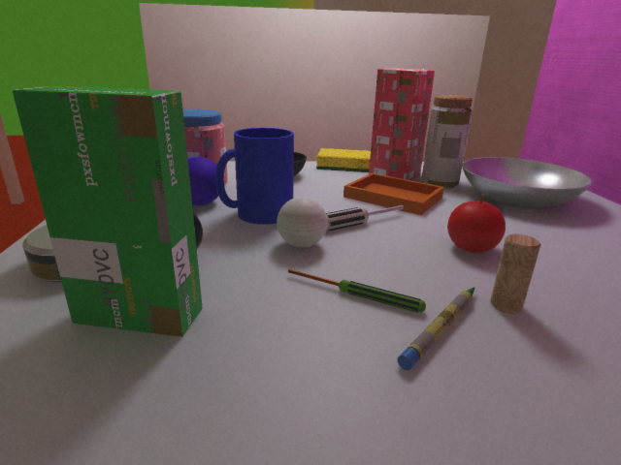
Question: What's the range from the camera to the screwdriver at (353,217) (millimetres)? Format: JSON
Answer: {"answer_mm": 511}

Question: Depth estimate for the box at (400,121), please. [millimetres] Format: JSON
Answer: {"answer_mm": 670}

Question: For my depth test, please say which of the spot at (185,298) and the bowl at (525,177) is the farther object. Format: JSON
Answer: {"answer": "bowl at (525,177)"}

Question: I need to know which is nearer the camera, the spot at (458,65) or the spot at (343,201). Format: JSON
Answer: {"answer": "spot at (343,201)"}

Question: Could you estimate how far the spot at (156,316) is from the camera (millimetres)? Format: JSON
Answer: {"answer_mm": 308}

